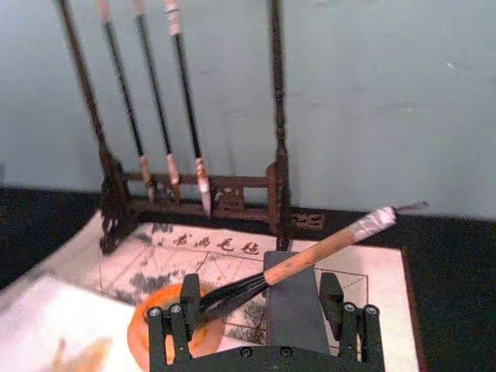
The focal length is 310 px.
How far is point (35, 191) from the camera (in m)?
0.702
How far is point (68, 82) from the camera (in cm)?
55.3
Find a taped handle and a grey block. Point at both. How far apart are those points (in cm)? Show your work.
Taped handle: pixel (380, 220), depth ≈ 22.2 cm
Grey block: pixel (295, 319), depth ≈ 23.4 cm
Difference in the image plane ≈ 9.8 cm
Depth difference = 23.4 − 22.2 = 1.2 cm
Distance = √(difference in the image plane² + depth difference²) = √(9.8² + 1.2²) = 9.9 cm
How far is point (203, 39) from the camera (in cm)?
43.8
